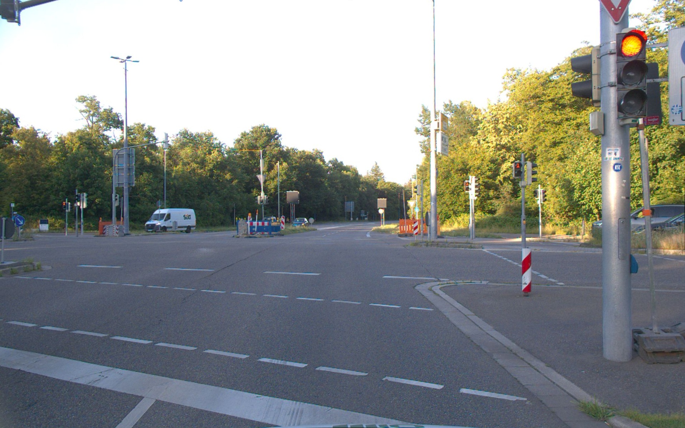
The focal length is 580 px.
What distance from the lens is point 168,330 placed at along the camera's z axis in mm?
7399

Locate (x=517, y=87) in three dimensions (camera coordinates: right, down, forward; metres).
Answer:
(19.35, -13.35, 65.70)

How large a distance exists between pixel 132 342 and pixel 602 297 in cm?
753

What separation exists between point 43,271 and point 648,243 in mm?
18268

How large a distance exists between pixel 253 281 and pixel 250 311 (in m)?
3.80

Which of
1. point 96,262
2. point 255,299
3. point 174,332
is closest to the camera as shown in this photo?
point 174,332

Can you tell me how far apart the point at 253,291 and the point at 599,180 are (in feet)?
119

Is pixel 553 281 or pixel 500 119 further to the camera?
pixel 500 119

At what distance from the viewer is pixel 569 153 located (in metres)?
44.6

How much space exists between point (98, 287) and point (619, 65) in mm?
10196

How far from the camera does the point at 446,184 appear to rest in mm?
60150

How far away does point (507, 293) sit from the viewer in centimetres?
1044

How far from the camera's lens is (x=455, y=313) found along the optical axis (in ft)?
28.2

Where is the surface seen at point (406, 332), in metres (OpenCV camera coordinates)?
(0.74, 1.48, 7.34)

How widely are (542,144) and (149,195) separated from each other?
169 feet

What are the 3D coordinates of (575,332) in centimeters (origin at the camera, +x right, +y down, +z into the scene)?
(282, 144, 714)

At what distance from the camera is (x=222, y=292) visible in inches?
426

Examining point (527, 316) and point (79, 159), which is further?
point (79, 159)

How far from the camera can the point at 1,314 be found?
8495mm

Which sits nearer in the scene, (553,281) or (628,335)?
(628,335)

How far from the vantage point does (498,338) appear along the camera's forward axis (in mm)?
7018

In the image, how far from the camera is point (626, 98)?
18.4ft

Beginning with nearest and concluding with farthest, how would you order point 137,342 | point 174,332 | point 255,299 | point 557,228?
point 137,342
point 174,332
point 255,299
point 557,228
